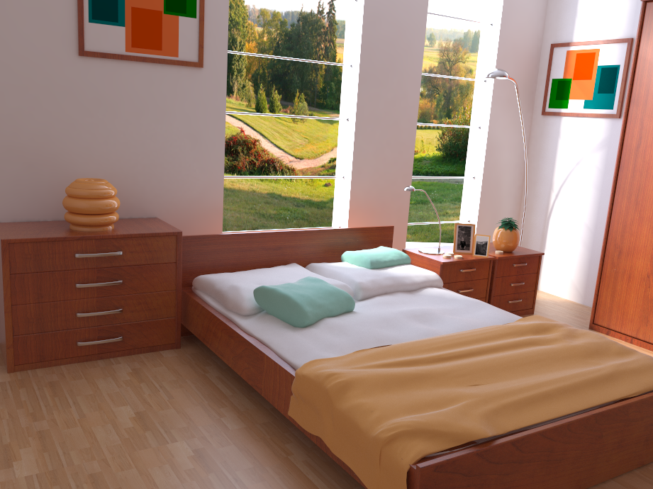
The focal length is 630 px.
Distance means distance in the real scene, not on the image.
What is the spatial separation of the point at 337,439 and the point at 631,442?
1112mm

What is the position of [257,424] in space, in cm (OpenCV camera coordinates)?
(-28, 72, 251)

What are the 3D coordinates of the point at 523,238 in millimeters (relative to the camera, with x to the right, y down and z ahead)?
(1568, -47, 5027)

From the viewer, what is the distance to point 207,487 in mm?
2067

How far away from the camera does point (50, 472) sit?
2.09 meters

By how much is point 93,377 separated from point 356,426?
4.72 ft

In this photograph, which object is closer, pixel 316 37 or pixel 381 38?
pixel 381 38

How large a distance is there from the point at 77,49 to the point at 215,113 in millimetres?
778

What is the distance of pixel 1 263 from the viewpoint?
9.04 feet

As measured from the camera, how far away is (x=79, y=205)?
2924mm

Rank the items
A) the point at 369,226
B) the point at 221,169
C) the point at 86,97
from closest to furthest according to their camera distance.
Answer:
the point at 86,97, the point at 221,169, the point at 369,226

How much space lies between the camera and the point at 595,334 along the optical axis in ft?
9.28

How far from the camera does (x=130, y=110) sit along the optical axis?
129 inches

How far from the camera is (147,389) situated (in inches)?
109

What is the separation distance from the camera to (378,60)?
13.2 ft

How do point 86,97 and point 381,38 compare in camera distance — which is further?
point 381,38

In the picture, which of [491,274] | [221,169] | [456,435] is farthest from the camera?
[491,274]

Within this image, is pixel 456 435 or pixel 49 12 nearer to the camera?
pixel 456 435

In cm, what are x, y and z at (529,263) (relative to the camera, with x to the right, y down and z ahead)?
(134, 13, 416)

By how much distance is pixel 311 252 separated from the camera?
12.3ft

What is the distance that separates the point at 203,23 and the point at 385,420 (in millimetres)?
2395

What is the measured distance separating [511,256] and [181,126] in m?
2.18

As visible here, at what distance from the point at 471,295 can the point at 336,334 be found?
4.86ft
